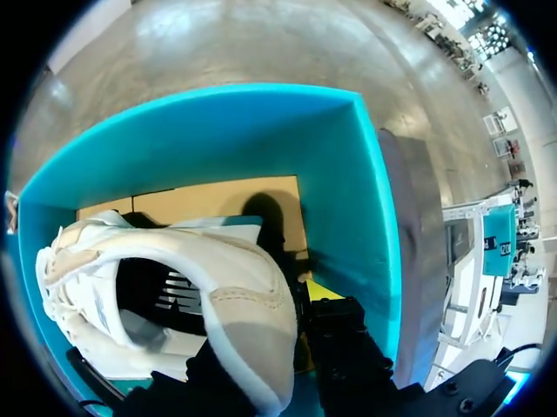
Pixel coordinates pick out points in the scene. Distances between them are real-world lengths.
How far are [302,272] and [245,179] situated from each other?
0.126m

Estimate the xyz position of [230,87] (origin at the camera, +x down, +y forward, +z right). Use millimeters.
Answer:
(-62, 71, -30)

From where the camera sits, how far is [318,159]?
15.0 cm

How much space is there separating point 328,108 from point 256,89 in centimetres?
4.4

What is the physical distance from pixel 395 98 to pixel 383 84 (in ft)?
0.657

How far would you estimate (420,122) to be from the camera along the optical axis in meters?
1.504

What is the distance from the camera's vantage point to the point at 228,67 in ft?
3.351

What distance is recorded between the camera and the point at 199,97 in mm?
67

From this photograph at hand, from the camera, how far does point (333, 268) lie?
15.7 cm

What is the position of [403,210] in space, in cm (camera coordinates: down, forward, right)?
(-0.5, 25.9, 18.4)

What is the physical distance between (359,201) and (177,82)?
1.558 m

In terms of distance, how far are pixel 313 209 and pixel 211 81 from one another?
138.7cm

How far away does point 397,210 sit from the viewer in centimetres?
25.5

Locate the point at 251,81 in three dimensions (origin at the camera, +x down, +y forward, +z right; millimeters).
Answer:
(-962, 1053, -281)

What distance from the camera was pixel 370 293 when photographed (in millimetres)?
106

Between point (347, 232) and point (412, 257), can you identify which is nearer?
point (347, 232)

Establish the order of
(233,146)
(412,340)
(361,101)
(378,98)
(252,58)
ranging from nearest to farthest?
1. (361,101)
2. (233,146)
3. (412,340)
4. (252,58)
5. (378,98)

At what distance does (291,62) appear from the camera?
115.8cm

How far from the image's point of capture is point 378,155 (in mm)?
88

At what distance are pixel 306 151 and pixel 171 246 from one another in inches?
5.04

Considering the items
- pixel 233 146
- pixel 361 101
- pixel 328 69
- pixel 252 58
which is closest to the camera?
pixel 361 101

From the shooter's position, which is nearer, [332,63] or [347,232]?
[347,232]

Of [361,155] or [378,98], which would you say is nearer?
[361,155]
